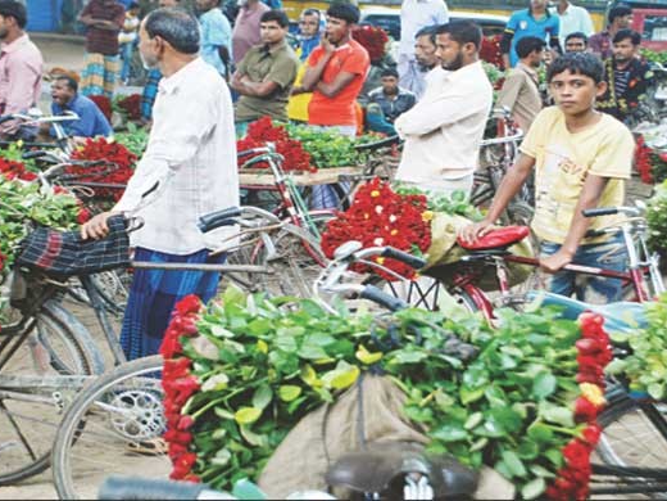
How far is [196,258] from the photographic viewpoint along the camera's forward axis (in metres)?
5.89

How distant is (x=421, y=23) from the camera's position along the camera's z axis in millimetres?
13653

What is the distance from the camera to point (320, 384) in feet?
12.0

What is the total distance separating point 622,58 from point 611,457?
9.30 meters

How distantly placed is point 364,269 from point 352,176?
3274mm

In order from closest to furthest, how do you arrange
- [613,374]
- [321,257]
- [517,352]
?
[517,352], [613,374], [321,257]

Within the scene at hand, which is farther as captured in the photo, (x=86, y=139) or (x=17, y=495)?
(x=86, y=139)

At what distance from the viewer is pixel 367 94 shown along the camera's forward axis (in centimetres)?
1555

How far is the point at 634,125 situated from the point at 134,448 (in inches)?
407

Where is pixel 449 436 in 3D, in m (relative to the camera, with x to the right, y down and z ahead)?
(0.32, 0.51, 3.53)

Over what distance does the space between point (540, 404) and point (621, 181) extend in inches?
110

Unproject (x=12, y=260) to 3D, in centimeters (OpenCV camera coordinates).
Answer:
(-133, 4, 527)

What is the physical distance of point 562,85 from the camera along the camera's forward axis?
242 inches

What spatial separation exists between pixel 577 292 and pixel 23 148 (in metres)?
4.25

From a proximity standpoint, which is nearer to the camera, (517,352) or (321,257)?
(517,352)

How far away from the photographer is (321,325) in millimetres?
3849

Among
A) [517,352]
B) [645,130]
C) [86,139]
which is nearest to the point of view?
[517,352]

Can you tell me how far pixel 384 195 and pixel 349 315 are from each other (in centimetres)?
248

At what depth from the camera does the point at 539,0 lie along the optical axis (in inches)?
567

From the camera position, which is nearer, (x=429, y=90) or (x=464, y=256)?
(x=464, y=256)

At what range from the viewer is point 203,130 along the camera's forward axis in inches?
220

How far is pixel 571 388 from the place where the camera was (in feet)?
12.1

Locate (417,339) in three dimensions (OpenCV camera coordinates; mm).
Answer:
(248, 263, 3777)
